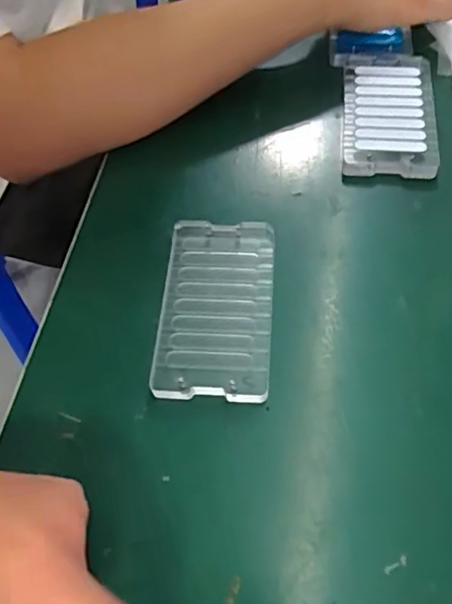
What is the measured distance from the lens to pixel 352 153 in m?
0.408

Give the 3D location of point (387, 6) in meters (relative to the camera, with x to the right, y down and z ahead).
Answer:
(0.128, -0.234, 0.429)

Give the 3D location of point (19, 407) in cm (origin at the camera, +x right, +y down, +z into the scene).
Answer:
(-12.1, 6.2, 33.3)

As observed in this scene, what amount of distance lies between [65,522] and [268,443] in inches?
4.61

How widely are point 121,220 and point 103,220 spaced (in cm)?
1.4

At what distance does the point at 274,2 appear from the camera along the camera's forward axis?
41.6 cm

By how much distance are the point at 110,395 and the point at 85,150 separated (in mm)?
207

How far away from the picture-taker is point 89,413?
328 mm

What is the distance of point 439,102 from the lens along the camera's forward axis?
42.8 cm

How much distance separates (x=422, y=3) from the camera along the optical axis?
1.436ft

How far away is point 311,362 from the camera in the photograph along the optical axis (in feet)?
1.081

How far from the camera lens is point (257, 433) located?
31.6cm

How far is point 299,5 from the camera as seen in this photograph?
0.411 m

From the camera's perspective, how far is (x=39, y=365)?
0.342 metres

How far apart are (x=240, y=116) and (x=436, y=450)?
290 mm

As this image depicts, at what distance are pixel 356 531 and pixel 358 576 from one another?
0.021 meters

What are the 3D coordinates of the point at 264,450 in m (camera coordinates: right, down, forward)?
(0.022, 0.083, 0.312)

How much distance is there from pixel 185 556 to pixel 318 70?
382 millimetres
